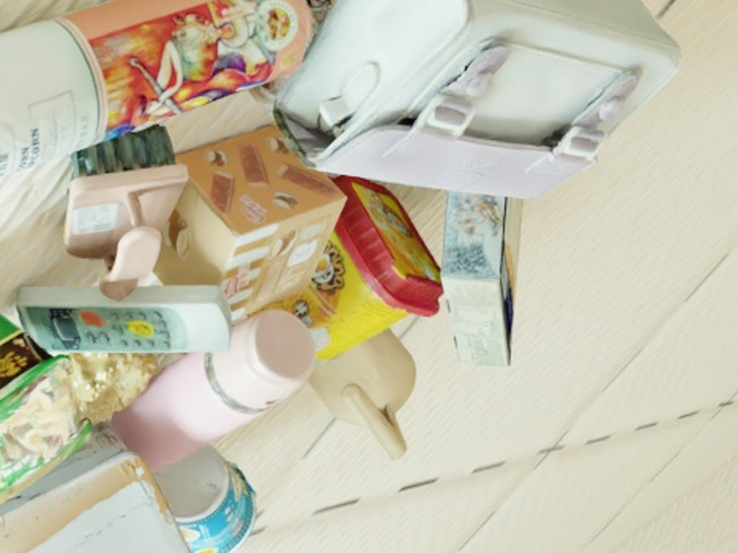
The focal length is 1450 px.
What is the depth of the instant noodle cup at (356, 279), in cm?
107.6
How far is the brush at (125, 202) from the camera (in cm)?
83.4
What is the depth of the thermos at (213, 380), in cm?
104.9
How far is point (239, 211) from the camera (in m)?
0.913
